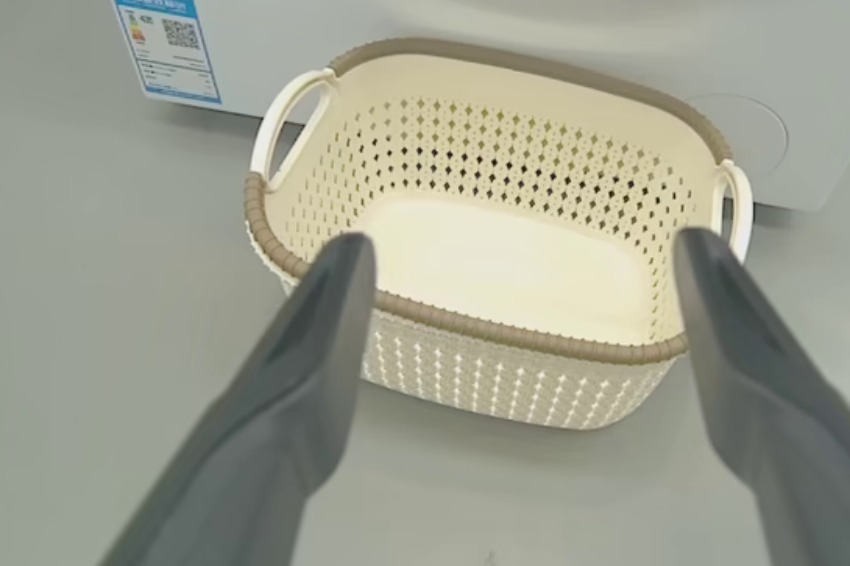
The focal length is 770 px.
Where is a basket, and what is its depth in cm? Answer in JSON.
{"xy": [517, 170], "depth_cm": 60.8}
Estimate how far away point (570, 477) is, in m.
0.497
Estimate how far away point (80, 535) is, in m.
0.436
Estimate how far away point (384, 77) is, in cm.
54.9
